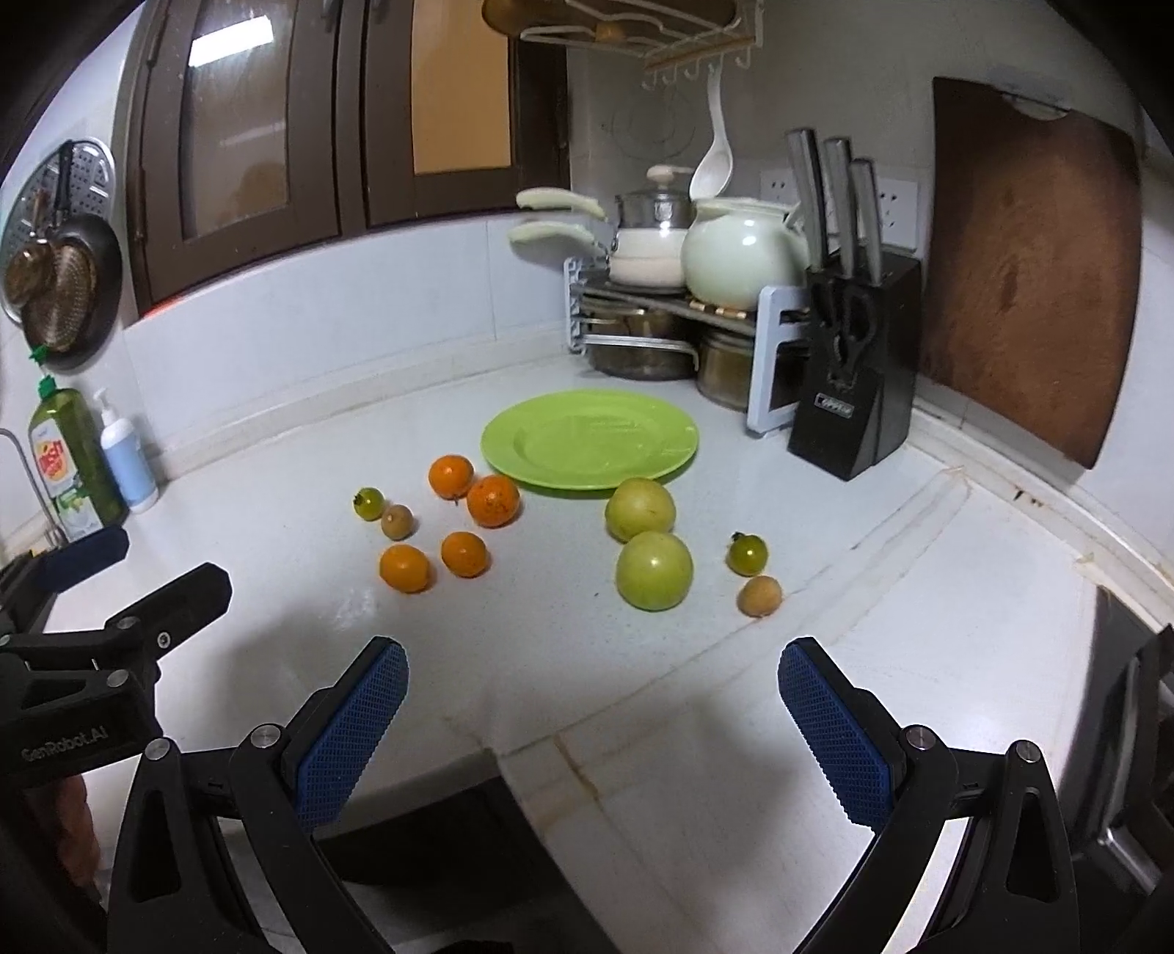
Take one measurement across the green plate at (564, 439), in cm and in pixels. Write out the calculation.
True size ~ 21.5 cm
Edges: (481, 440), (698, 440)
Size in pixels = 698 - 481 = 217 px
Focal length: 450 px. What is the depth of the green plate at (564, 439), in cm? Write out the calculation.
Distance = focal length * true size / size in pixels = 450 * 21.5 / 217 = 44.6 cm
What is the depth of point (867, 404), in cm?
36.0
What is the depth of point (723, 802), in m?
0.18
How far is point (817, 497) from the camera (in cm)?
38.2
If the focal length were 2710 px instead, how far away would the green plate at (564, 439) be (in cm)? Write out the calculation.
Distance = focal length * true size / size in pixels = 2710 * 21.5 / 217 = 268.5 cm
